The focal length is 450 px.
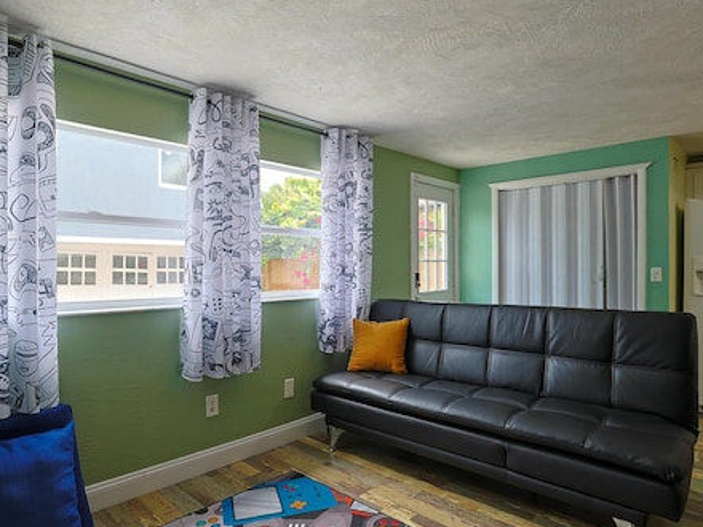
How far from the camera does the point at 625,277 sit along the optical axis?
4.09m

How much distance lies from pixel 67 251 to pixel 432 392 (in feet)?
7.02

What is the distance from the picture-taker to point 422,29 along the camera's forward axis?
1.97 m

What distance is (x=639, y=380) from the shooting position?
8.29 ft

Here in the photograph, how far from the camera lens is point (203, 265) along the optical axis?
2.54 m

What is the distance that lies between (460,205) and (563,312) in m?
2.33

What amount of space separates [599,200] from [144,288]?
3.83 metres

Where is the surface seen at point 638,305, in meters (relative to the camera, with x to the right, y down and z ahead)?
(2.37, 0.34, 3.98)

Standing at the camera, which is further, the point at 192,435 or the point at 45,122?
the point at 192,435

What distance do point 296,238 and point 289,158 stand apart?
1.95 ft

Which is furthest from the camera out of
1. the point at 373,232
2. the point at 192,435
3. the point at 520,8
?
the point at 373,232

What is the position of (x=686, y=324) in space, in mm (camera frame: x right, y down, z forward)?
(1725, 313, 2505)

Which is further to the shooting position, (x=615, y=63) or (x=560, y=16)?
(x=615, y=63)

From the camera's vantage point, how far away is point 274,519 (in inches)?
87.7

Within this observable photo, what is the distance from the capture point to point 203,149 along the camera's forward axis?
2.53m

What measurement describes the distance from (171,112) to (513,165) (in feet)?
11.2

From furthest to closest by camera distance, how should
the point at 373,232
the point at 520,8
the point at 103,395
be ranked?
the point at 373,232, the point at 103,395, the point at 520,8

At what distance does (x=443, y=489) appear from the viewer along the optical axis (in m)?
2.60

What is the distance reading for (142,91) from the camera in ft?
7.83

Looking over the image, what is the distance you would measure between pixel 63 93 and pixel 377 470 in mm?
2705

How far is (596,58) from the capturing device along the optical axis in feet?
7.59

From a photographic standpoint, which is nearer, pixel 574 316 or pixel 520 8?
pixel 520 8

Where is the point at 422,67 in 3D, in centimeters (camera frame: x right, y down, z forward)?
(37, -103, 239)
